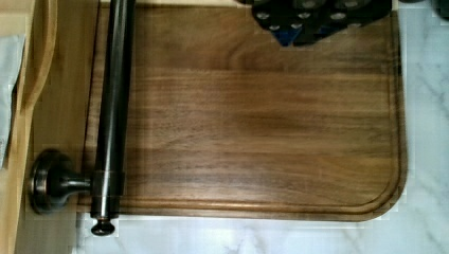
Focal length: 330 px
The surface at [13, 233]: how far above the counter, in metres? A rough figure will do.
0.11 meters
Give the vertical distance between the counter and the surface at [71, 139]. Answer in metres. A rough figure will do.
0.05 meters
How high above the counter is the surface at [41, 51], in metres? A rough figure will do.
0.10 meters
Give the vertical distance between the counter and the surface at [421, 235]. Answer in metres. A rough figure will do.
0.00 meters
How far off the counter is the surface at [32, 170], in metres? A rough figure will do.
0.10 meters
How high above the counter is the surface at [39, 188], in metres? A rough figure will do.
0.10 meters
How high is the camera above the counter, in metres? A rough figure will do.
0.34 meters
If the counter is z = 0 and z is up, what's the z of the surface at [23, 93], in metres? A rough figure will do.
0.11 meters
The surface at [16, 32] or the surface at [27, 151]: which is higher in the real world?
The surface at [27, 151]
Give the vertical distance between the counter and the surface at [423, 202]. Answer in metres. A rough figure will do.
0.00 meters
